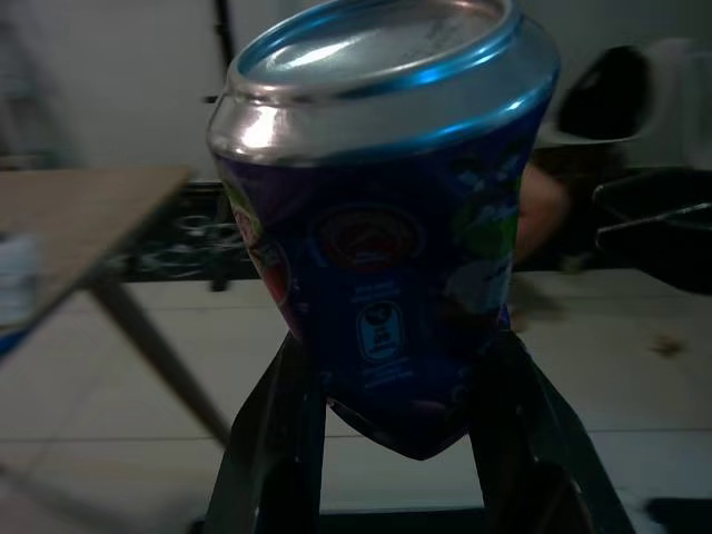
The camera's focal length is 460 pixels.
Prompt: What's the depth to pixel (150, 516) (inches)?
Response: Around 32.9 inches.

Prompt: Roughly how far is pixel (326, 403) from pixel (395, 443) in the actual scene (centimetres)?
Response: Roughly 1.6 centimetres.

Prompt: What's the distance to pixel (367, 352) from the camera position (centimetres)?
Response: I'd say 6.9 centimetres.

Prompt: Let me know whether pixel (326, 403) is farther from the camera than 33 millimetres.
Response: Yep.

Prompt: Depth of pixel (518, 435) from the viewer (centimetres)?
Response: About 6.6 centimetres.

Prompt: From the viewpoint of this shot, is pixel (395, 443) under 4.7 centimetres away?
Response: Nope.

